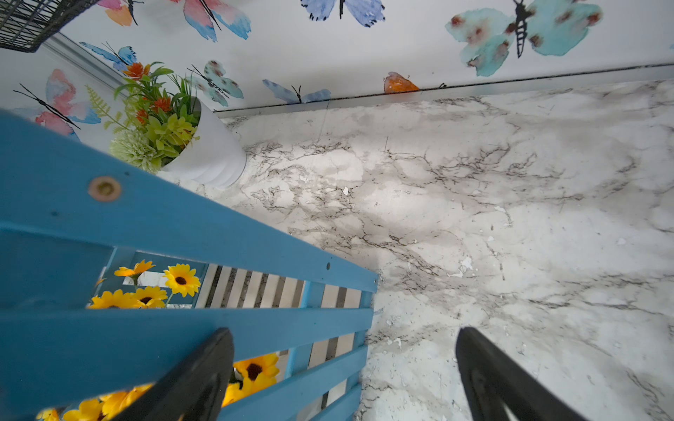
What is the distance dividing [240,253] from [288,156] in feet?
1.119

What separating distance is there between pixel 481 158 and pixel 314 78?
11.71 inches

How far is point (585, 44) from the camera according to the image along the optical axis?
0.264m

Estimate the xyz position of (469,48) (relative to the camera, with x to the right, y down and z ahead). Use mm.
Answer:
(167, -192, 301)

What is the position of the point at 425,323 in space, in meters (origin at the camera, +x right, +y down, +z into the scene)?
(0.095, 0.117, 0.257)

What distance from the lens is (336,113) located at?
41.0 centimetres

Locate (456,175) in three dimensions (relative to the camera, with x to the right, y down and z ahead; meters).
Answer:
(0.147, -0.039, 0.294)

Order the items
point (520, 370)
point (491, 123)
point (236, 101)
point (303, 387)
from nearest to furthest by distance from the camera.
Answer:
1. point (520, 370)
2. point (303, 387)
3. point (491, 123)
4. point (236, 101)

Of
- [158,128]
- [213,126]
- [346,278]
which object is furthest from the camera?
[213,126]

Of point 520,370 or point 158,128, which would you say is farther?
point 158,128

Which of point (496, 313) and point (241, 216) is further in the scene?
point (496, 313)

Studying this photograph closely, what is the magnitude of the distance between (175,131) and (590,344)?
495mm

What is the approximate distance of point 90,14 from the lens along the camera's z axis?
1.394 feet

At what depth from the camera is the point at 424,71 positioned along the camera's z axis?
347 millimetres

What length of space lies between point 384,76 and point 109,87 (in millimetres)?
672

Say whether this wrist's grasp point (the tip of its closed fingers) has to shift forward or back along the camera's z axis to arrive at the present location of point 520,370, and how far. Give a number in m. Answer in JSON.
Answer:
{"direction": "back", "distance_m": 0.024}

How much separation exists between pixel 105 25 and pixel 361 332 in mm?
669

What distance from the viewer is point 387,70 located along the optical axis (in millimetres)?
363

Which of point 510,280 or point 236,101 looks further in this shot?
point 236,101

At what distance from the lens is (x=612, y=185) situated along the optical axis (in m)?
0.231

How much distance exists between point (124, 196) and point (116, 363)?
0.043 meters

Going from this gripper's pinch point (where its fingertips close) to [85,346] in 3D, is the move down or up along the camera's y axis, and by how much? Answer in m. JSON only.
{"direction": "up", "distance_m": 0.018}

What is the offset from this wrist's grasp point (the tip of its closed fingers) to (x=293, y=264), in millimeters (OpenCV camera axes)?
(-27, -20, 43)

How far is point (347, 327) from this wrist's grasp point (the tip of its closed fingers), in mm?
133

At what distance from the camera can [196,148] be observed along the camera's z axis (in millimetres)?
353

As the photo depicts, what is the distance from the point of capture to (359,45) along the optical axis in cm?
33.8

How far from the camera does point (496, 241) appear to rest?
0.837 feet
